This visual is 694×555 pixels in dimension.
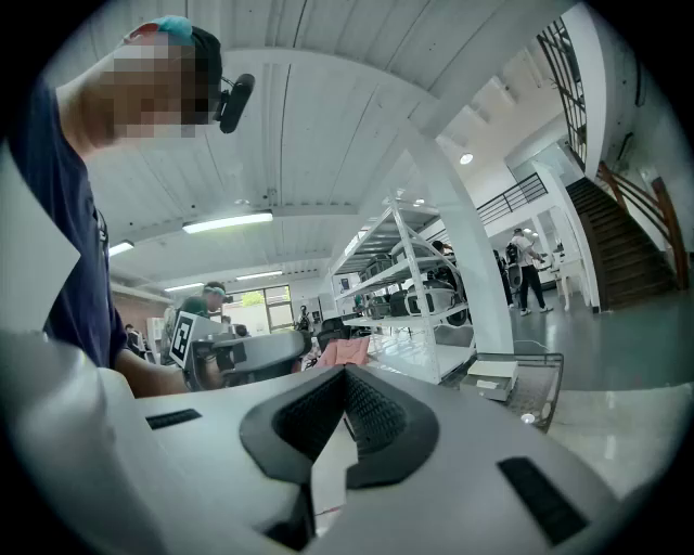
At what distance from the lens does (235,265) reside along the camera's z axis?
11.407ft

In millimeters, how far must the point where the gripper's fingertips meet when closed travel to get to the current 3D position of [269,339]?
82

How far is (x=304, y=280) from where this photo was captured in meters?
5.133

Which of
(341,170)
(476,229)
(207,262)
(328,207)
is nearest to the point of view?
(476,229)

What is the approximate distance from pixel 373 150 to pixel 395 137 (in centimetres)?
28.7

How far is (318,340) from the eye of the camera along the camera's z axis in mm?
1963

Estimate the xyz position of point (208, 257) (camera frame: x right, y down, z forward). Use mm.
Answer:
(-3039, -468, 2942)

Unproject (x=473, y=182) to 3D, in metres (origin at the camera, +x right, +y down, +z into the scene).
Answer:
(5.024, -3.847, 5.026)

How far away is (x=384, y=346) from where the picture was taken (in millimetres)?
2106

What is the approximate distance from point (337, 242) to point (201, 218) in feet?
8.630

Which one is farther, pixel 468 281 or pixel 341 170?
pixel 341 170

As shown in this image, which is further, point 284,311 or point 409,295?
point 284,311

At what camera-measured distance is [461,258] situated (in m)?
1.096

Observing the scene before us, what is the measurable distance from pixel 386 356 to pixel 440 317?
904mm

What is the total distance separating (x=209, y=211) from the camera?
1787 mm

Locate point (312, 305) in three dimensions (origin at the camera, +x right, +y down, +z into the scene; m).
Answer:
(-1.091, 0.832, 5.047)

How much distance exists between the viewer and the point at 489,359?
84.2 centimetres

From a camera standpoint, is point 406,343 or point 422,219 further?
point 406,343

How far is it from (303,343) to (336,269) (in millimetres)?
2291

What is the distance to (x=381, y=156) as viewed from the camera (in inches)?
67.03

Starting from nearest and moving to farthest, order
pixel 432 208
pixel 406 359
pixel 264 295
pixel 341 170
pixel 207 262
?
1. pixel 432 208
2. pixel 406 359
3. pixel 341 170
4. pixel 207 262
5. pixel 264 295

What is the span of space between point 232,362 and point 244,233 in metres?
3.143

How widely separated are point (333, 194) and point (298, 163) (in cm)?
77.0

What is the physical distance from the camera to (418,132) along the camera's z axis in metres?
1.167

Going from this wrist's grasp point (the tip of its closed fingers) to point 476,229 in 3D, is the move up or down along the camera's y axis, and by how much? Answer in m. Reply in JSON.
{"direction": "up", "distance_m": 0.421}

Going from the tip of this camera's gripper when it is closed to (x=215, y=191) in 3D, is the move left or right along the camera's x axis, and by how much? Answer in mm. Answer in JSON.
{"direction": "left", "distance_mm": 1596}

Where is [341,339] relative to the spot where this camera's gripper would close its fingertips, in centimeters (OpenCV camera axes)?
(-7.6, 72.6, 190.2)
